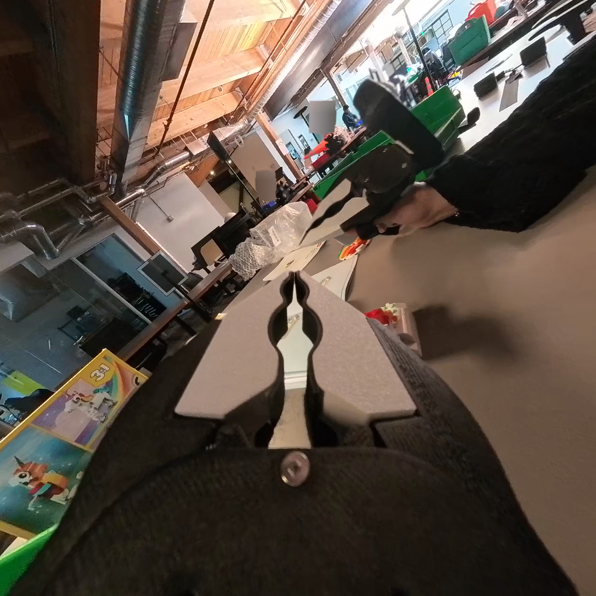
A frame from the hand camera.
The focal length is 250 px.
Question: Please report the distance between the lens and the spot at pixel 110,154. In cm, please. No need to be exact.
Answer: 392 cm.

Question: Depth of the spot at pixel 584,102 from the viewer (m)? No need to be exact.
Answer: About 0.23 m from the camera.

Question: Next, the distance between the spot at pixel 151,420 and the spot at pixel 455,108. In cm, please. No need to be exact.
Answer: Just about 73 cm.

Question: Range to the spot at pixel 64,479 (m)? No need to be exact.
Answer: Approximately 0.30 m.

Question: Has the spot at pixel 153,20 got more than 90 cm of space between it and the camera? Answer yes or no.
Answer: Yes.

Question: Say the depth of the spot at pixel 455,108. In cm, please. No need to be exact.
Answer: The depth is 52 cm.

